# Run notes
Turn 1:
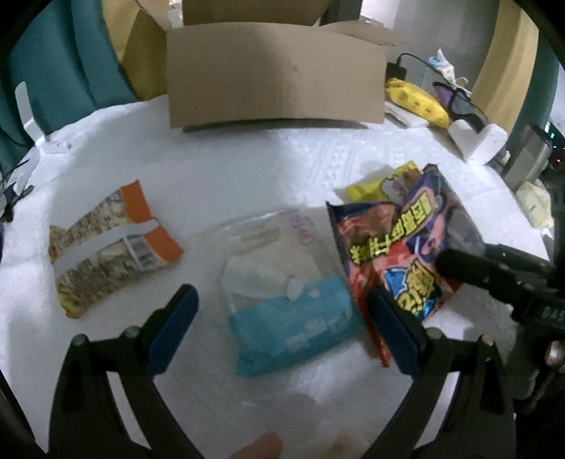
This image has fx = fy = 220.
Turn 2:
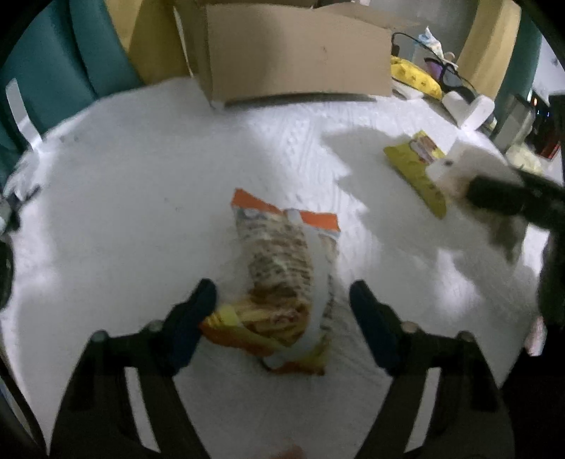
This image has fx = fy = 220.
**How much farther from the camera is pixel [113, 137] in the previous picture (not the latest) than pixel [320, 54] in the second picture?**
0.036m

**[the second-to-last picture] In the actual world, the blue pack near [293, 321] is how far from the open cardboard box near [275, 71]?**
0.218m

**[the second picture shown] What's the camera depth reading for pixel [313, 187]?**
0.172m

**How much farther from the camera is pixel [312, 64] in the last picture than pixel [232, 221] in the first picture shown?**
0.032m

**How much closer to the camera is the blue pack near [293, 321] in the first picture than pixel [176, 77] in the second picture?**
0.200m

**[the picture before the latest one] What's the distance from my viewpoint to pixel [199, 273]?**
0.133m

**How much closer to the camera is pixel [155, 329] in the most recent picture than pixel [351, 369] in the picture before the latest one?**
0.038m

